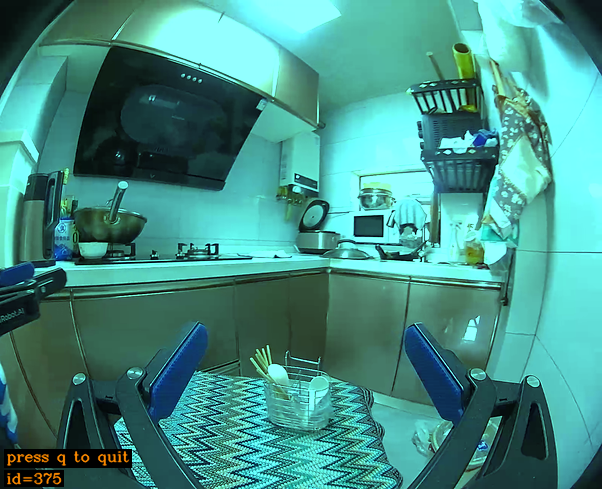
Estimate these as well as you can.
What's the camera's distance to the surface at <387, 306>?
1063 millimetres

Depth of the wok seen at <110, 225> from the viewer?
552 millimetres

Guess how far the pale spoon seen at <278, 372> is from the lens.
450 millimetres

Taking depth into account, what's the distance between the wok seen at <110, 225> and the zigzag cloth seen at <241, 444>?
734 millimetres

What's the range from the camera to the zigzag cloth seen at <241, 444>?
351 millimetres

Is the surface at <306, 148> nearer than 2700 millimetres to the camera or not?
Yes

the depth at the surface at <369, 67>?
1233 millimetres

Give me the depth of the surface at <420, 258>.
1299 millimetres

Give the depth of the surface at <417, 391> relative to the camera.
938 millimetres

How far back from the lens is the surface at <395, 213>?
1311 millimetres

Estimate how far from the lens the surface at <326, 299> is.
1276 millimetres

